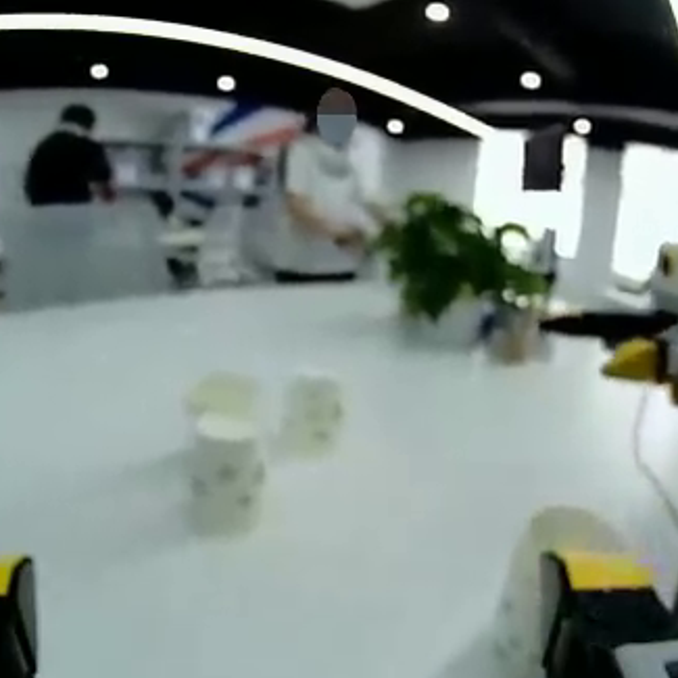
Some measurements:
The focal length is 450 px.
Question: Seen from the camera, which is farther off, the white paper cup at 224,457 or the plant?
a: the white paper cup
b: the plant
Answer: b: the plant

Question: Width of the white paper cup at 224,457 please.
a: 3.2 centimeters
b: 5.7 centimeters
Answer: b: 5.7 centimeters

